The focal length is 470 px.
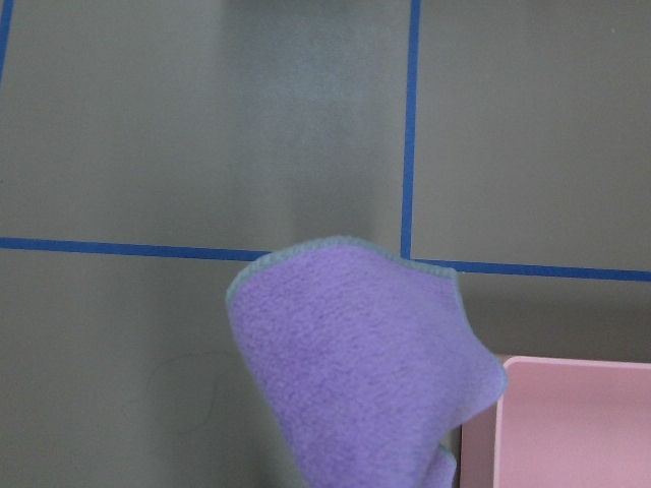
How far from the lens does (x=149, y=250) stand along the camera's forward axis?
43.6 cm

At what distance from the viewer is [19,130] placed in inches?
17.45

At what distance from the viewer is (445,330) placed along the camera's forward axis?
0.200 meters

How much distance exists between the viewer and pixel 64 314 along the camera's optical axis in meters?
0.425

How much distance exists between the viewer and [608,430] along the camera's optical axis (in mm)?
436

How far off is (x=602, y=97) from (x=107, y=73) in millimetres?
493

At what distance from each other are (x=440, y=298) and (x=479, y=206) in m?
0.270

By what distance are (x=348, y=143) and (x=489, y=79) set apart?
0.522 feet

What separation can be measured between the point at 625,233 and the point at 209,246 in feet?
1.324

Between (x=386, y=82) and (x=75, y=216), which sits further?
(x=386, y=82)

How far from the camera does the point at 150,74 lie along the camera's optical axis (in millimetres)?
456

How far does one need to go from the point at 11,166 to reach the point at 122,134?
0.106m

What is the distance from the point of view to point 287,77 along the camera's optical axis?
1.518ft

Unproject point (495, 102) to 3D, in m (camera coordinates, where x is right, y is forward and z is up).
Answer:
(0.169, 0.471, 0.141)

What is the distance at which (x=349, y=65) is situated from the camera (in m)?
0.468

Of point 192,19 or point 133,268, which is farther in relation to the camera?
point 192,19

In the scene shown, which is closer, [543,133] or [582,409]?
[582,409]

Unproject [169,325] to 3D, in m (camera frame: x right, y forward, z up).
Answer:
(-0.143, 0.429, -0.076)

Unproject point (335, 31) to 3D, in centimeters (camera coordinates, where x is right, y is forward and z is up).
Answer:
(0.8, 47.1, 21.2)

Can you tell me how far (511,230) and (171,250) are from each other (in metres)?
0.324

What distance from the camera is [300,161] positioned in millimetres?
453
